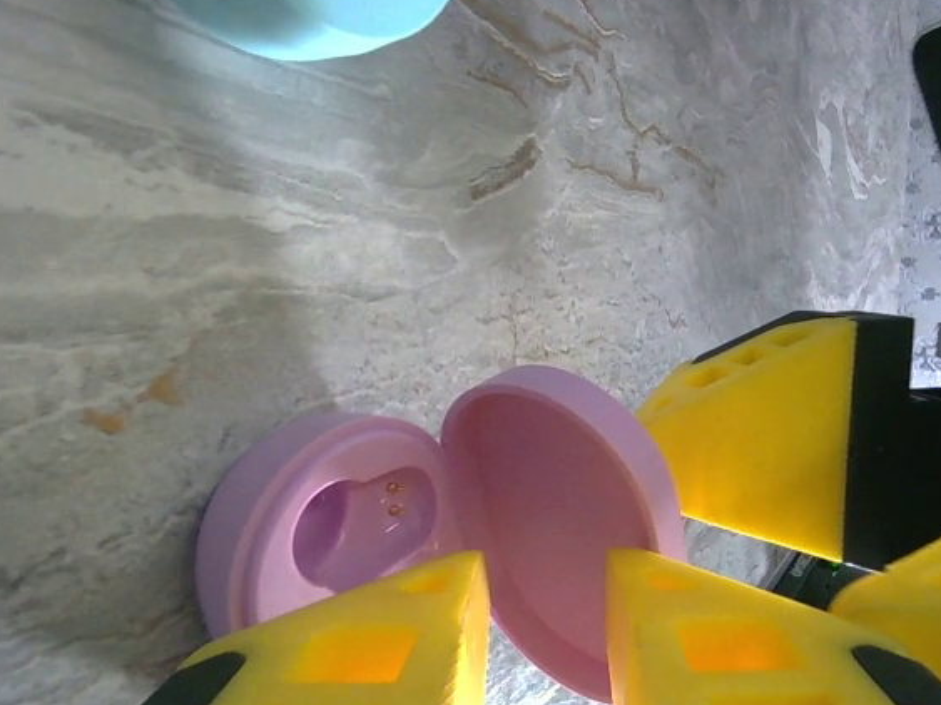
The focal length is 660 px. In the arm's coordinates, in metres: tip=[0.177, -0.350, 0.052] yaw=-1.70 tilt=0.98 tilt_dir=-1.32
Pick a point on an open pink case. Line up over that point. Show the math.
Open pink case: pixel (274, 520)
Spot straight below the gripper: (542, 583)
Error right in the image ≈ -0.028 m
Error up in the image ≈ 0.014 m
Image right, in the arm's axes = (cos(yaw), sin(yaw)) = (cos(-1.70), sin(-1.70)) = (-0.129, -0.992)
Image up, in the arm's axes = (-sin(yaw), cos(yaw)) = (0.992, -0.129)
Move = error right · image right + error up · image up = -0.028 · (-0.129, -0.992) + 0.014 · (0.992, -0.129) = (0.018, 0.026) m
New position = tip + move = (0.177, -0.350) + (0.018, 0.026) = (0.195, -0.324) m
Length of the move = √(0.018² + 0.026²) = 0.032 m
Already lined up (within 0.02 m)? 0.032 ≥ 0.02, so no
